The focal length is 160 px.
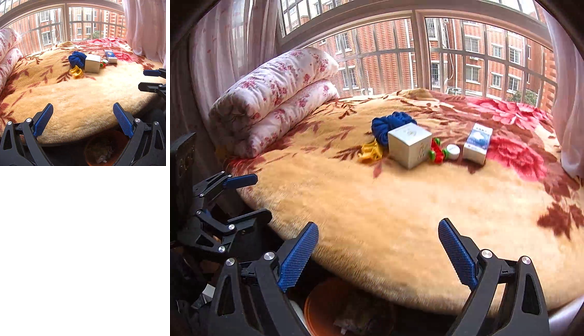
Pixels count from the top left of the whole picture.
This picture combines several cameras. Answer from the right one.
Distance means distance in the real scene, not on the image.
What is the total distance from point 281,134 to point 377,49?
0.644 metres

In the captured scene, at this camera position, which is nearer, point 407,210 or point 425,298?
point 425,298

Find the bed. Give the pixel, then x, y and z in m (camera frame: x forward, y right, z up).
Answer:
[403,207], at (0.209, 0.033, -0.037)

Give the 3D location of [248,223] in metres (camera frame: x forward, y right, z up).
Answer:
(0.112, -0.129, -0.043)

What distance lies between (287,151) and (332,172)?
0.221m

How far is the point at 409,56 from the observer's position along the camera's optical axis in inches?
23.68

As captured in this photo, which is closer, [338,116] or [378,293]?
[378,293]

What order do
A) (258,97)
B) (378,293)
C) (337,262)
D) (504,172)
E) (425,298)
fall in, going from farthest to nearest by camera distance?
(258,97), (504,172), (337,262), (378,293), (425,298)

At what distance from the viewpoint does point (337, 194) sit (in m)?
0.244

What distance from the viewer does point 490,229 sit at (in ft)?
0.542

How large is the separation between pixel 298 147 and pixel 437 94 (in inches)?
22.49

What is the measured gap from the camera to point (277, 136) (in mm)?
482

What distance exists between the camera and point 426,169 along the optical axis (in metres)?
0.295

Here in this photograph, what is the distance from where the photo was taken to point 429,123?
41.6cm

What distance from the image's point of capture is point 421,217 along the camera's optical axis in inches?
7.58

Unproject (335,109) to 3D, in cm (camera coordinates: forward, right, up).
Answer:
(59.3, -17.5, 28.6)

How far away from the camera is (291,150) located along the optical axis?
1.359 feet

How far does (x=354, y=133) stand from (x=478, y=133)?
1.047 feet
